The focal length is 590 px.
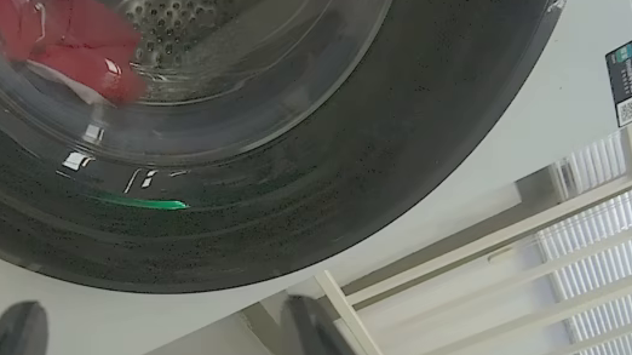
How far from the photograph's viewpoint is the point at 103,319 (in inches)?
20.39

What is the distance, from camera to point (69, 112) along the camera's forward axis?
433mm

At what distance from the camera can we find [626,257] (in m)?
1.935

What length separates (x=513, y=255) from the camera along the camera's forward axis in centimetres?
191.3

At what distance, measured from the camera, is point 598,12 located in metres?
0.455

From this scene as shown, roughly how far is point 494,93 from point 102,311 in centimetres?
36.5

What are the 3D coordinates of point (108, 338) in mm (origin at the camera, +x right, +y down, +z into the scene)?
(-197, 156, 533)

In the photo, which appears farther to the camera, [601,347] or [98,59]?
[601,347]

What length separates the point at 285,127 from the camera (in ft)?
1.427

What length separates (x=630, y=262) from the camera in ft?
6.391

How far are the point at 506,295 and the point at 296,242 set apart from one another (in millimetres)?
1689

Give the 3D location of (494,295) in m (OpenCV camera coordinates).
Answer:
(0.556, 0.380, 1.990)

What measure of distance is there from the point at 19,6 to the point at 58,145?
112 mm

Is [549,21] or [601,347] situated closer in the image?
[549,21]

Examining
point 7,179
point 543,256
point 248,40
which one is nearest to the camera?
point 7,179

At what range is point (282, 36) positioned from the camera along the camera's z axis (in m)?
0.465

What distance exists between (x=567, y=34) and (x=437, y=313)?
5.409 ft

